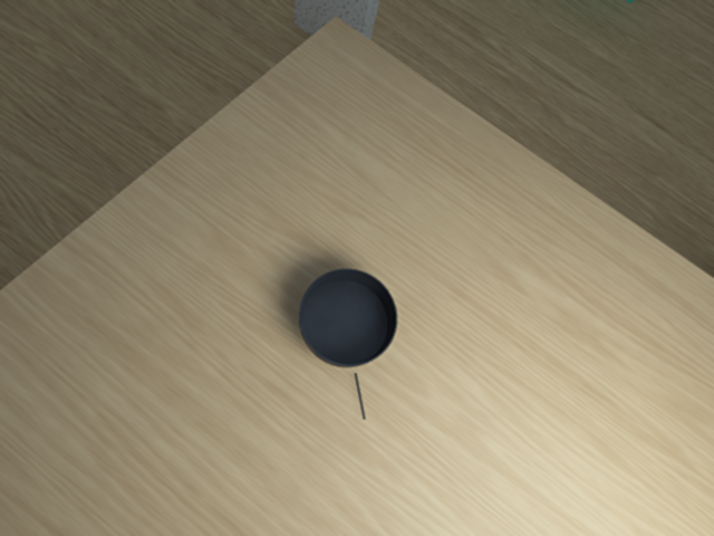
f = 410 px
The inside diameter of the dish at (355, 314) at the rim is 13 centimeters.
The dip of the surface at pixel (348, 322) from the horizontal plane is 0°.
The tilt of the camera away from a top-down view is 23°.
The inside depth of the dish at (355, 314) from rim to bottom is 4 centimeters.
